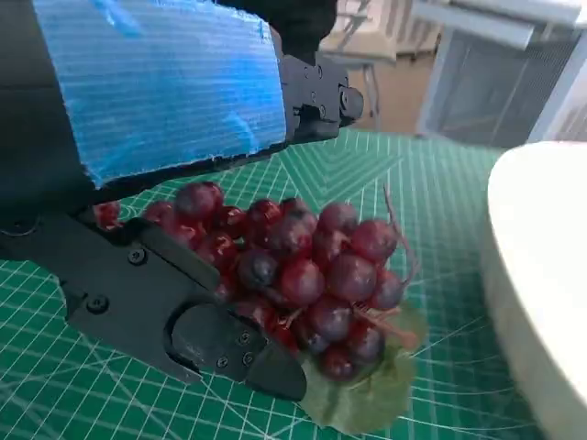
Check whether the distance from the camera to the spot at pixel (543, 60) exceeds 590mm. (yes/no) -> Yes.
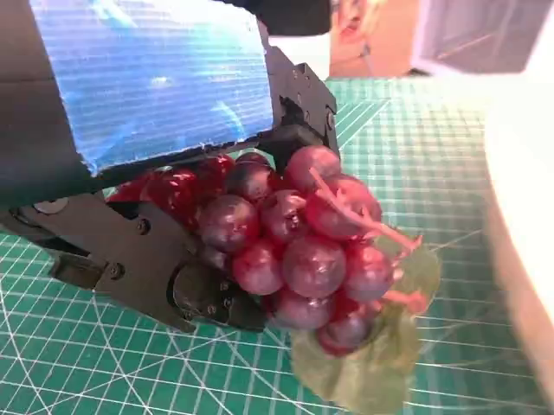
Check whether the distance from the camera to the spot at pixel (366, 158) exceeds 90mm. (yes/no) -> Yes.
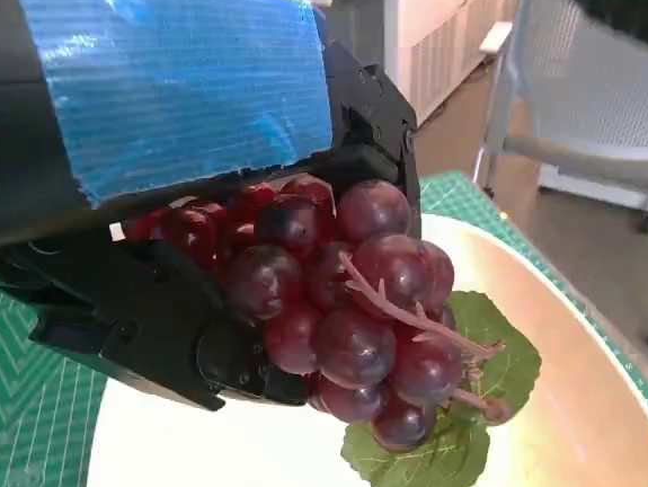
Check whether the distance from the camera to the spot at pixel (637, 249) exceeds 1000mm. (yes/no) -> Yes.
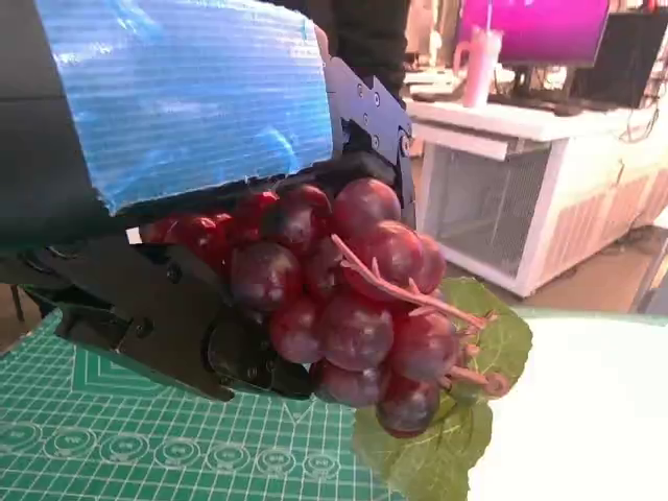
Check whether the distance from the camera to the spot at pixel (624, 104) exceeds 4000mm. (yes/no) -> No.
